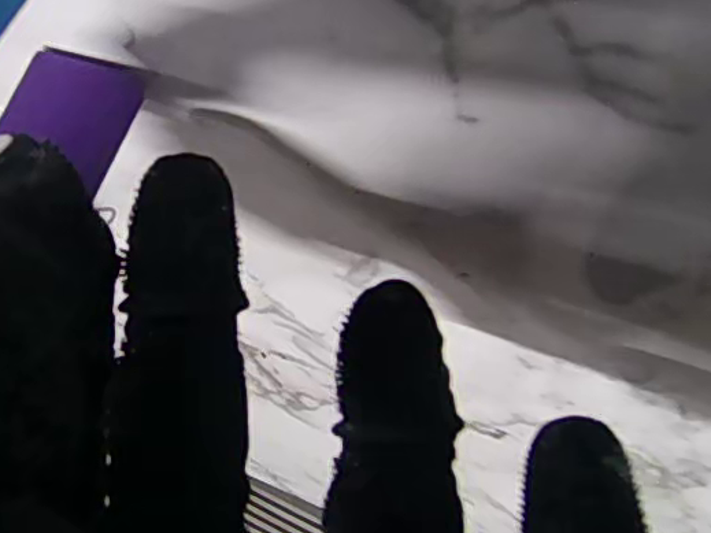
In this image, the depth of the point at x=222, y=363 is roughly 4.0in.
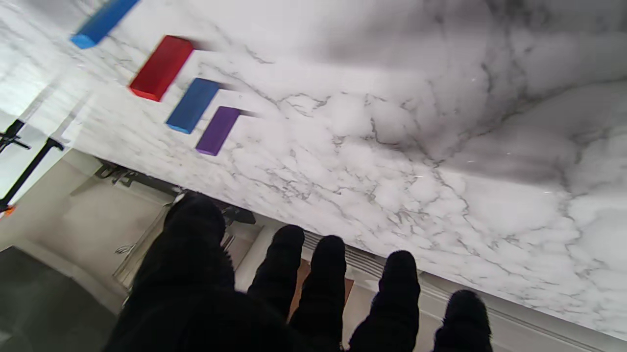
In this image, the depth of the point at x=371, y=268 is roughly 21.6in.
